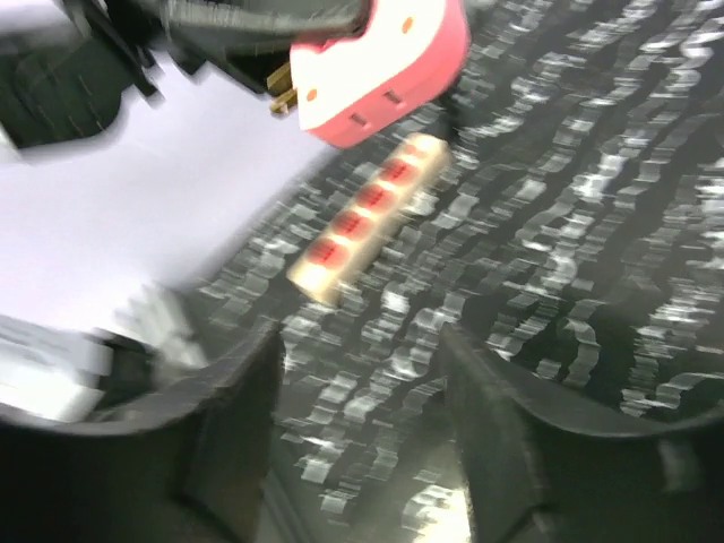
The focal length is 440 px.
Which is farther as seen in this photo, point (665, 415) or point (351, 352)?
point (351, 352)

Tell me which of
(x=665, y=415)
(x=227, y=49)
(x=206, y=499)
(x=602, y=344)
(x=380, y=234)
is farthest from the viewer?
(x=380, y=234)

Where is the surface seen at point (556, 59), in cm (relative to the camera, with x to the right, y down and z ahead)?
(25.1, -28.8, 58.2)

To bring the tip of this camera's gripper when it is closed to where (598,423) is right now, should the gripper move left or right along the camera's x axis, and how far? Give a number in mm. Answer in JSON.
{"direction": "right", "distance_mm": 38}

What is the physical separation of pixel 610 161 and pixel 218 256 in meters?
0.542

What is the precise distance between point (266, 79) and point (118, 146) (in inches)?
20.37

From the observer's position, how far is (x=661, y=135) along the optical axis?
17.17 inches

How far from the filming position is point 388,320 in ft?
1.515

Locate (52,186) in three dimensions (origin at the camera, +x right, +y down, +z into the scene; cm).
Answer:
(-41.8, -12.0, 58.3)

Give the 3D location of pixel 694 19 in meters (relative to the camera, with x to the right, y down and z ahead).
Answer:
(0.378, -0.296, 0.507)

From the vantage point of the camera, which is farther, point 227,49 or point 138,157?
point 138,157

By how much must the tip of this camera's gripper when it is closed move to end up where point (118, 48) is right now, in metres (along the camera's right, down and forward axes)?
(-0.127, -0.138, 0.078)

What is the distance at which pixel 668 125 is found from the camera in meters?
0.440

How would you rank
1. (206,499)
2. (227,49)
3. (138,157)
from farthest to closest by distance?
(138,157), (227,49), (206,499)

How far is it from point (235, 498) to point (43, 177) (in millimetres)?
643

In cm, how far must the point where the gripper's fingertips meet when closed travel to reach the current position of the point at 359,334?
32.3

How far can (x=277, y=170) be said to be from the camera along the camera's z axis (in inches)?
29.31

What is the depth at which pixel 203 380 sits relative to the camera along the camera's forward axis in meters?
0.096

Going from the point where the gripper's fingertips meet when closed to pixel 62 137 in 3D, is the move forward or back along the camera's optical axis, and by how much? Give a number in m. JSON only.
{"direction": "forward", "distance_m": 0.090}

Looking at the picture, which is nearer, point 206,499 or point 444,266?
point 206,499

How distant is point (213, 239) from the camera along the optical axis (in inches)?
28.52

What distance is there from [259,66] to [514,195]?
36.1 cm

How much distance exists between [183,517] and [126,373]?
0.380 m

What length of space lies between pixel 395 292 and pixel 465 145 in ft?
0.744

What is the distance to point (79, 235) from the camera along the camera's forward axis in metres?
0.628

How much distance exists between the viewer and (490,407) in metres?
0.092

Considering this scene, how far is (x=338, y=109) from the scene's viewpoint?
12.8 cm
